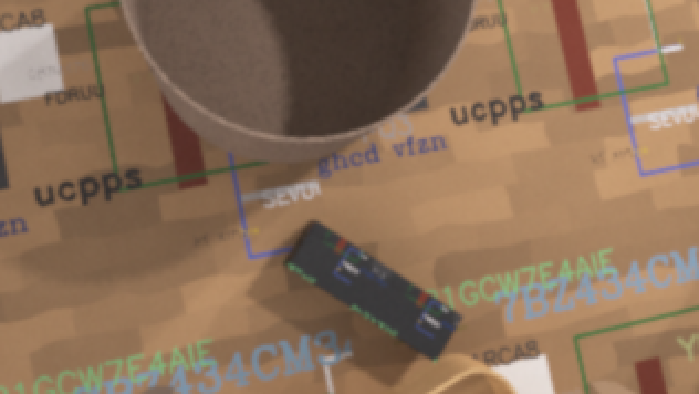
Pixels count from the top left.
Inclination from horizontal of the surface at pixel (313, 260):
0°
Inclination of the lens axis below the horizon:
81°
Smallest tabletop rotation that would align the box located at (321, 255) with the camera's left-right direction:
33°
